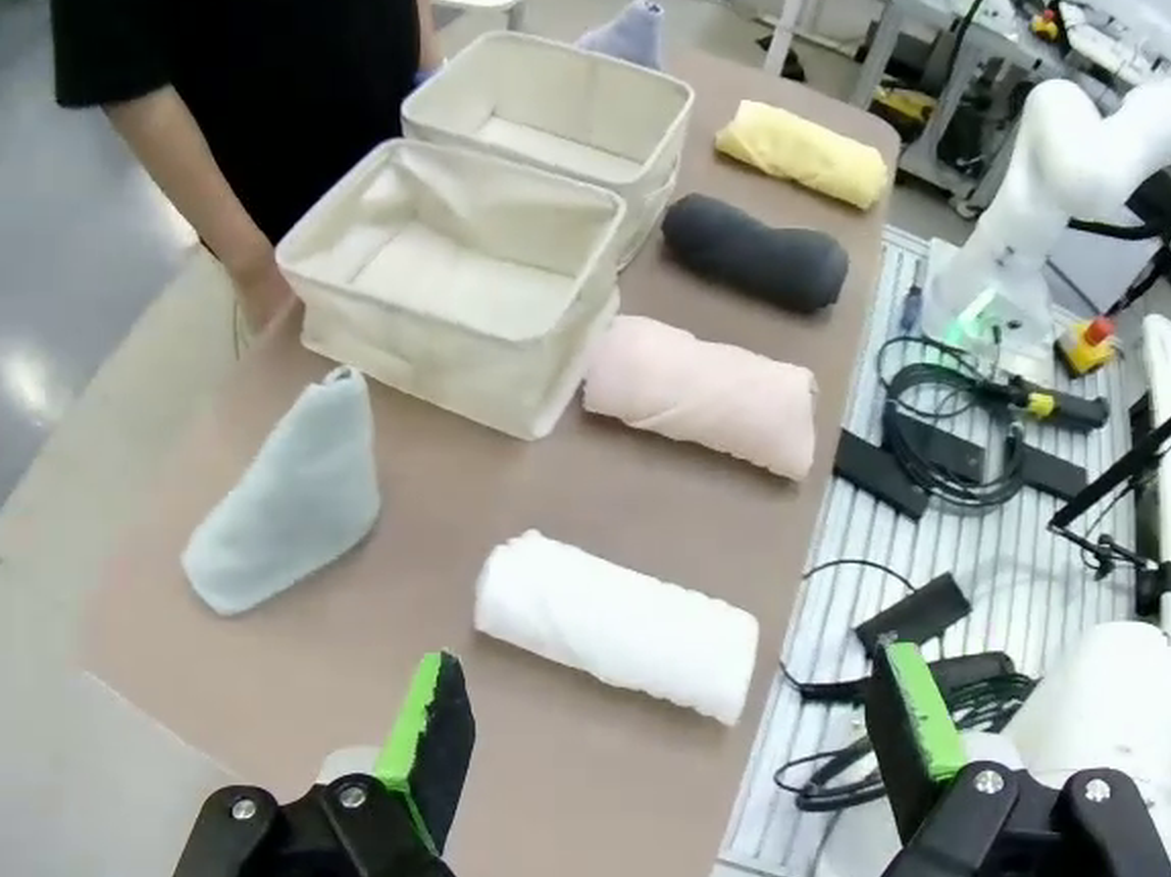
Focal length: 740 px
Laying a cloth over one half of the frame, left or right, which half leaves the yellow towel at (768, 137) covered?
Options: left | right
right
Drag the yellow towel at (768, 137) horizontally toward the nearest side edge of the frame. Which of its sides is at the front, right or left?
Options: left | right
right
